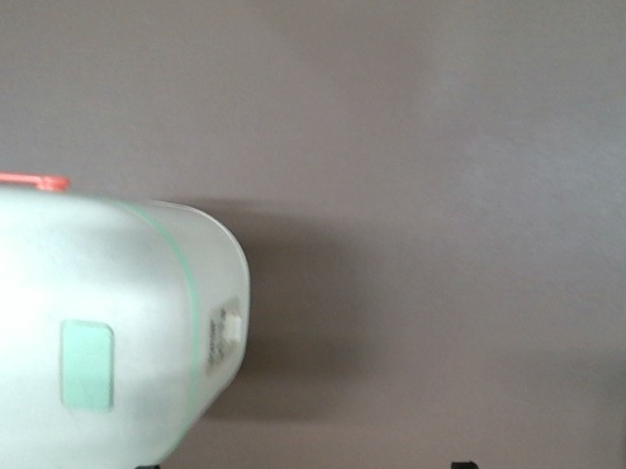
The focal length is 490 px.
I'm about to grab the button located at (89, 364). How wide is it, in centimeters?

2.6 cm

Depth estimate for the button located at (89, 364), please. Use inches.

9.3 in

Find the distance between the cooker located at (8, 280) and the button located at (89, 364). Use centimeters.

5.5 cm

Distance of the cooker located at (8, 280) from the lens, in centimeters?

23.1 cm

